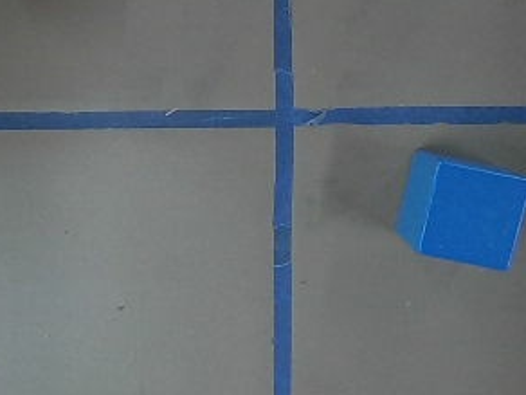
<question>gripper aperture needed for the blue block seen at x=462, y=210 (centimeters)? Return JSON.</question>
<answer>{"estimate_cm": 6.1}</answer>
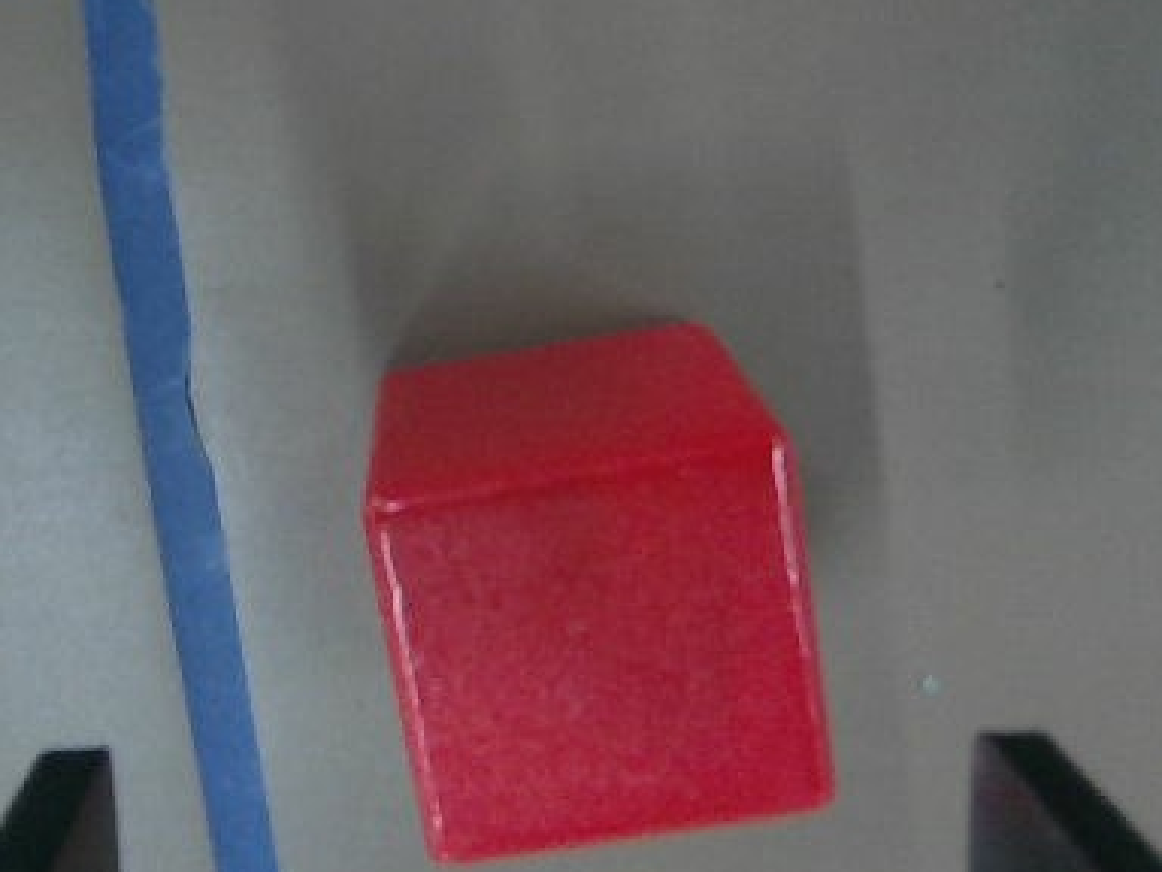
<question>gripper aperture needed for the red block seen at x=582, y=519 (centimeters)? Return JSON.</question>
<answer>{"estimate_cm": 4.9}</answer>
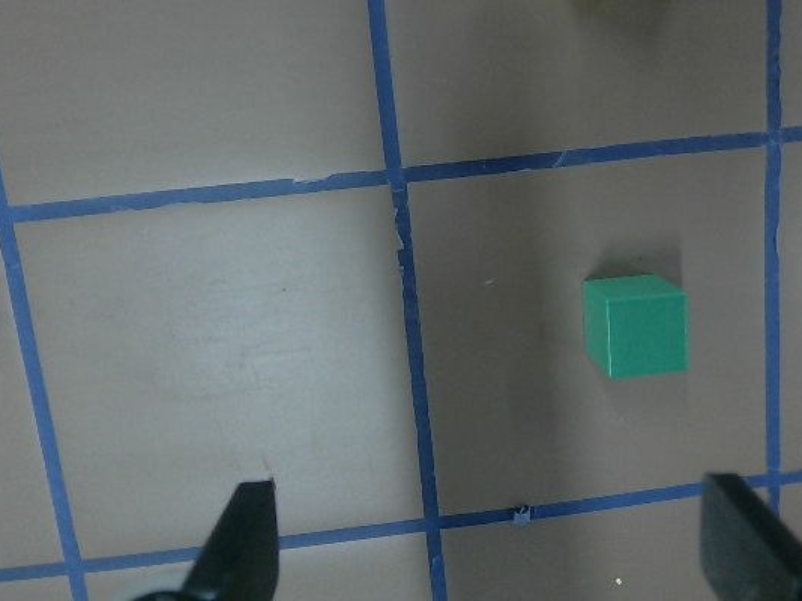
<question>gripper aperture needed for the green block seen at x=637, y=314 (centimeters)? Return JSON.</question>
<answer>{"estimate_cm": 6.2}</answer>
